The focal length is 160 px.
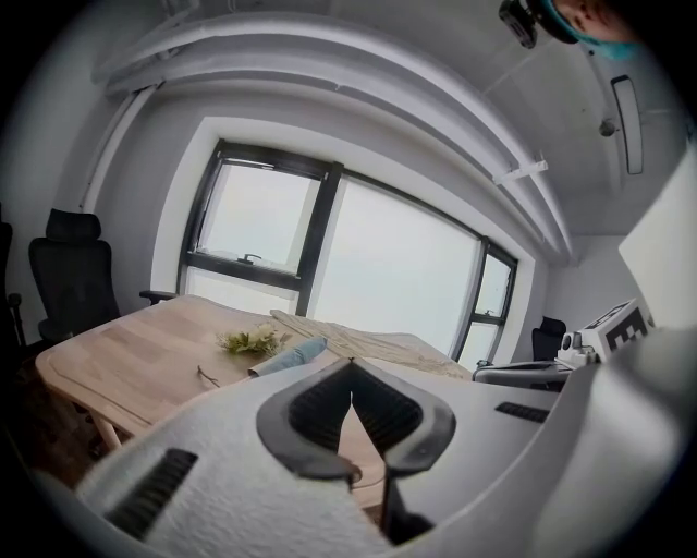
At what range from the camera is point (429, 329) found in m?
1.489

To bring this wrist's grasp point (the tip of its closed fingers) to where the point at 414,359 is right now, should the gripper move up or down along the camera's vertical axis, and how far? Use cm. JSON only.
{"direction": "down", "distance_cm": 29.6}

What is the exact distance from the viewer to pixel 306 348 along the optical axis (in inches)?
17.67

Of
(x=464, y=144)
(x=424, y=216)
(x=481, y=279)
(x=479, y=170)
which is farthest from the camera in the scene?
(x=481, y=279)

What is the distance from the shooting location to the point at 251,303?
3.493 ft

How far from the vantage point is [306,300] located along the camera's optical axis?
1.078 m

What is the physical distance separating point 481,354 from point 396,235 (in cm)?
210.6

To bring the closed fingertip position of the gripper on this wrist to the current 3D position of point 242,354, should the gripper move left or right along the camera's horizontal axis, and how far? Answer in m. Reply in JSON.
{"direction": "left", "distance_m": 0.317}

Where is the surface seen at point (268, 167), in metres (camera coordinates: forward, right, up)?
(0.961, -0.563, 0.777)

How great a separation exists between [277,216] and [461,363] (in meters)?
2.500

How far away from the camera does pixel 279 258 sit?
1.108m

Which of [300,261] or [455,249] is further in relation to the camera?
[455,249]

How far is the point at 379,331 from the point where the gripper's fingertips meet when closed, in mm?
1326

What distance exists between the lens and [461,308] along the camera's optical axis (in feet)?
5.202

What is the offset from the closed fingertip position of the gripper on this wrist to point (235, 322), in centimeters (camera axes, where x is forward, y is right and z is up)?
(48.2, -47.6, -13.1)

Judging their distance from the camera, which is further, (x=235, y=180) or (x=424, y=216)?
(x=424, y=216)

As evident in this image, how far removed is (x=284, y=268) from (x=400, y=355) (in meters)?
0.913

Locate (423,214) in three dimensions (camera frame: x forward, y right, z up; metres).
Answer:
(1.353, 0.671, 0.573)

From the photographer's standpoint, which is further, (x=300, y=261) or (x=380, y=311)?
(x=380, y=311)

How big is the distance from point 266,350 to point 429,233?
150.2 cm

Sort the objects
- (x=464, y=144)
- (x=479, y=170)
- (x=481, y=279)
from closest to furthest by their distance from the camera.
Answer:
(x=464, y=144), (x=479, y=170), (x=481, y=279)

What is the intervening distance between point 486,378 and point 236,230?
1357mm

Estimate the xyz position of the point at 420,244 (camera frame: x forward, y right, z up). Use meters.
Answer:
(1.371, 0.641, 0.292)

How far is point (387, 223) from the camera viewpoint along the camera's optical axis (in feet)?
4.185

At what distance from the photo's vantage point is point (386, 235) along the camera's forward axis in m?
1.283

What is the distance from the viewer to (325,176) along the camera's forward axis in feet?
3.459

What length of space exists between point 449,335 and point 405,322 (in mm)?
650
